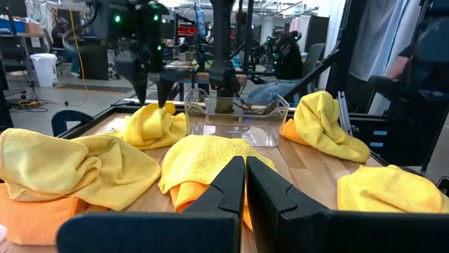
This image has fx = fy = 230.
[request] Is the horizontal gap from the orange cloth at <31, 220> to the right edge bigger than half the image width?
Options: yes | no
[reply] yes
[request] To reach the orange cloth at <31, 220> from the image centre, should the gripper move away from or towards the image's right edge?
Options: towards | away from
[reply] away from
[request] To push the yellow towel at <91, 168> out of the shot without it ever being centred, should the camera turn left or right?
Options: left | right
[reply] right
